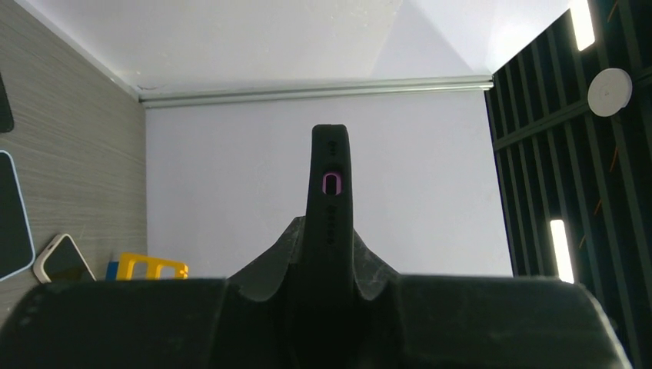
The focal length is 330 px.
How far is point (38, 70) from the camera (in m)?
0.487
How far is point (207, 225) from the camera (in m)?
0.841
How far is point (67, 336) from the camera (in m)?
0.031
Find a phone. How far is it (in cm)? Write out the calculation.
Position in the image: (60, 265)
Endpoints: (39, 279), (81, 255)
Span in the image = sqrt((81 - 39)**2 + (279 - 255)**2) = 48 px
Real span ~ 7.4 cm
Depth = focal length * real span / span in the image = 330 * 7.4 / 48 = 50.9 cm
